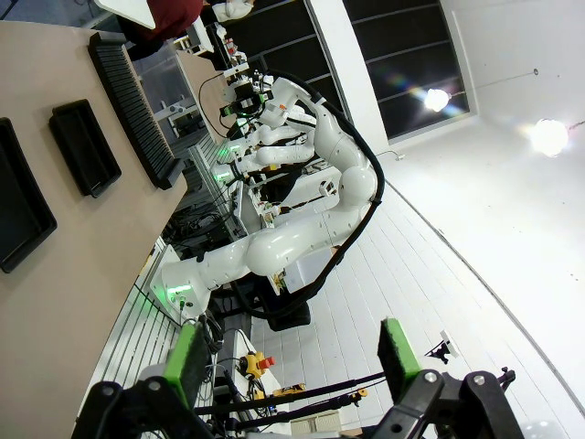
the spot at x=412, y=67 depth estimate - 4.42 m
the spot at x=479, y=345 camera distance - 1.89 m
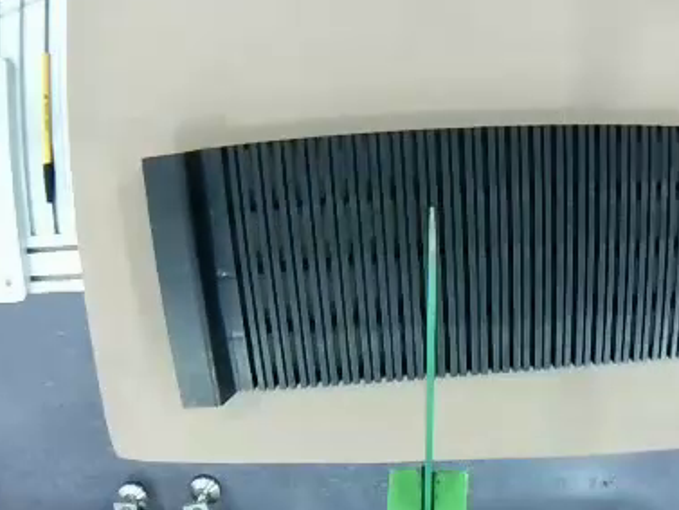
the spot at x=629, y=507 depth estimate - 1.49 m
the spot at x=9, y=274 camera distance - 0.61 m
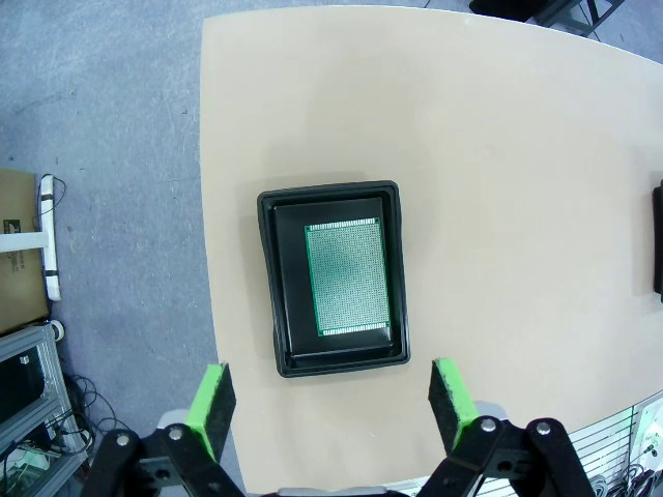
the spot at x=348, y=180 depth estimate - 0.39 m
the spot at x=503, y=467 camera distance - 0.09 m
